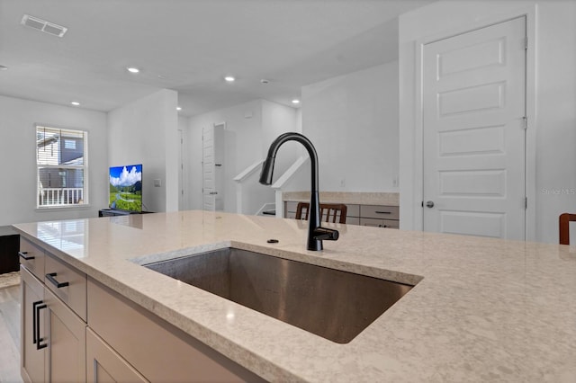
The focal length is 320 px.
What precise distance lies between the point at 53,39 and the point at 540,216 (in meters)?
4.67

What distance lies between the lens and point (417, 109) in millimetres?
2791

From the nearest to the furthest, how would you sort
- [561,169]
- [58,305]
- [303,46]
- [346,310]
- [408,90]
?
[346,310], [58,305], [561,169], [408,90], [303,46]

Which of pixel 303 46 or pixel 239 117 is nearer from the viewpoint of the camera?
pixel 303 46

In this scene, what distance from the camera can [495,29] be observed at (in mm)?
2396

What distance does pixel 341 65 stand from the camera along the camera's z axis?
411cm

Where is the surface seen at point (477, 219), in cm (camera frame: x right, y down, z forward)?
(150, 22, 251)

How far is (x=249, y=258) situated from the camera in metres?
1.09

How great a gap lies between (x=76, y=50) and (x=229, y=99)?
2.51m

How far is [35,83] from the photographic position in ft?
15.3

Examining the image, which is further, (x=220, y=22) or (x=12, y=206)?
(x=12, y=206)

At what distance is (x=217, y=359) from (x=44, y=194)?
691cm

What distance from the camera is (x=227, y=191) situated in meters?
6.31

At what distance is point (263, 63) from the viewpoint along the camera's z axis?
402cm

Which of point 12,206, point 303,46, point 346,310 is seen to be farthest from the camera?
point 12,206

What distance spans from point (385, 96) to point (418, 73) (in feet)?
4.29

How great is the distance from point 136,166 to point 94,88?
133cm

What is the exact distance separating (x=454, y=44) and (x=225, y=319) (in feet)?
9.51

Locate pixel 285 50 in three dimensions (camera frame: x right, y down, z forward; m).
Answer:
(-0.03, -1.62, 3.64)

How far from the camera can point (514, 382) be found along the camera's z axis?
33 centimetres

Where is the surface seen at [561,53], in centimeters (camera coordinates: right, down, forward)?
(186, -94, 215)

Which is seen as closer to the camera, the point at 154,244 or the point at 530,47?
the point at 154,244

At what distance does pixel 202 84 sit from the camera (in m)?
4.88
